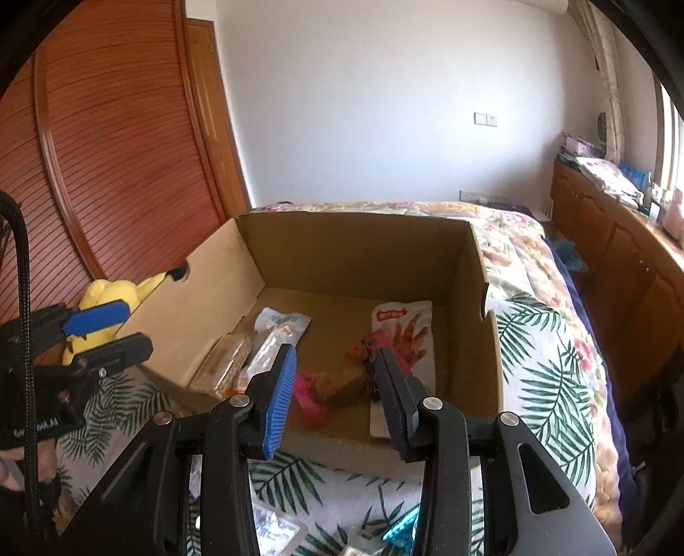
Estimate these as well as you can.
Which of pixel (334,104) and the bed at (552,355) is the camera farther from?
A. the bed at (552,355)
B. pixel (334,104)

B.

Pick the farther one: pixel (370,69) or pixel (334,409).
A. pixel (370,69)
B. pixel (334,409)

A.

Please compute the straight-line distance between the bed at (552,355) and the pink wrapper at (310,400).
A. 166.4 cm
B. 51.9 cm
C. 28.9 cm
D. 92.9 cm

C.

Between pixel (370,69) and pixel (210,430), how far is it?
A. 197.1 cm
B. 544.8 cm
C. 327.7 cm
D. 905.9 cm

A.

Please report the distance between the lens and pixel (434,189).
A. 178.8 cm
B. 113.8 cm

A.

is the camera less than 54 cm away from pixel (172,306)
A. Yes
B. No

A.

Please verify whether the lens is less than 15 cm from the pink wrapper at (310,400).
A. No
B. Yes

A.

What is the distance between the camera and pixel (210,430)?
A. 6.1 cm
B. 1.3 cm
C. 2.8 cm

A.

